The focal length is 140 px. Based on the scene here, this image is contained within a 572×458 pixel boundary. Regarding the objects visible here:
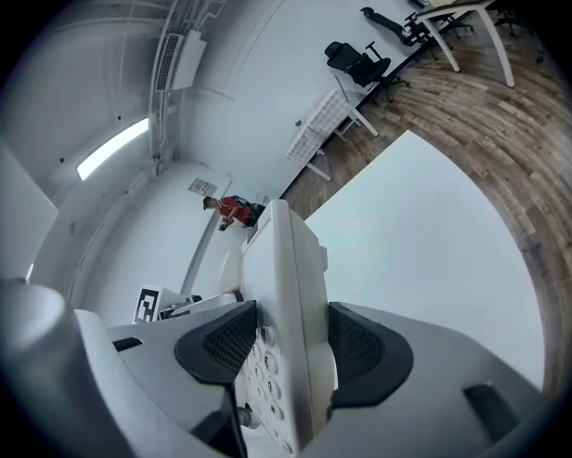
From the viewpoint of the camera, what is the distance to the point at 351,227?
366 millimetres

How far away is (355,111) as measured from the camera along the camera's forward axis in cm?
121.0

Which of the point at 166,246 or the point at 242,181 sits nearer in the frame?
the point at 166,246

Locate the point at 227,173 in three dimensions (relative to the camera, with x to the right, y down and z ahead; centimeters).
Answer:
(-143.7, -138.4, 323.4)

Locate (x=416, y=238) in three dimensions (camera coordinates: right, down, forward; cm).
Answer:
(24.5, 1.6, 20.6)

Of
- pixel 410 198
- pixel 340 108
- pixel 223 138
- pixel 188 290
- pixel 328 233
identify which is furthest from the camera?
pixel 223 138

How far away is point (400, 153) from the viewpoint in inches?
11.04

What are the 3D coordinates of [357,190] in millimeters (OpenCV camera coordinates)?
(215, -117, 393)

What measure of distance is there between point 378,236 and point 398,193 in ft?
0.368

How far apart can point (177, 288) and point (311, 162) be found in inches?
138.10

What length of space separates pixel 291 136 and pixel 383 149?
5.935 ft

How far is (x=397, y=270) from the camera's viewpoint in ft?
0.715

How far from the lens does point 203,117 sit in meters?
2.173

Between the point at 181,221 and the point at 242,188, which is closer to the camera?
the point at 181,221

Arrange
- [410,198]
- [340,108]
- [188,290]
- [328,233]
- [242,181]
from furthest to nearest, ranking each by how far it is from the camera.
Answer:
[242,181] > [188,290] > [340,108] > [328,233] > [410,198]

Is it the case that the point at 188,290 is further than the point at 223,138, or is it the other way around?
the point at 223,138

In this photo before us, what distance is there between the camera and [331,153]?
2247mm

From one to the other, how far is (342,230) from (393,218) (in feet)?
0.496

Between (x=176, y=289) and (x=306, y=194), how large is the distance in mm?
2751

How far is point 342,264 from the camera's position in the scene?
1.135ft

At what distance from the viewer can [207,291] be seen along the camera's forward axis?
2.098m

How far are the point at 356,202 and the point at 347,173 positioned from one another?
1.566 metres

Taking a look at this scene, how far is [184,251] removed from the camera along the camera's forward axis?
211.9 centimetres
